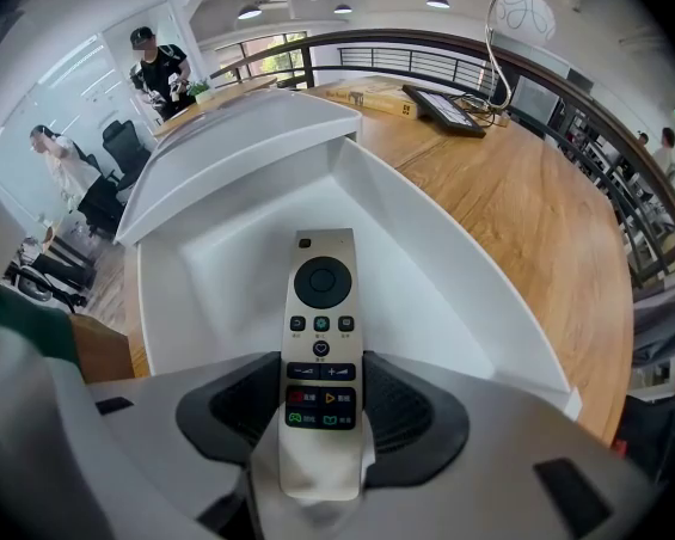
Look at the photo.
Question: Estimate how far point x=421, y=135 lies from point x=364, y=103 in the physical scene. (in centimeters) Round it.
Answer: About 17cm.

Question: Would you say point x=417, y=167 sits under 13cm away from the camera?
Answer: no

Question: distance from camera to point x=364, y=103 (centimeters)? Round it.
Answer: Approximately 30cm.

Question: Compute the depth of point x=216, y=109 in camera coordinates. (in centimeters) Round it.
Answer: About 17cm from the camera.

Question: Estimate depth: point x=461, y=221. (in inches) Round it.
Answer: Around 6in.

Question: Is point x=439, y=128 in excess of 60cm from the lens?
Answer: no

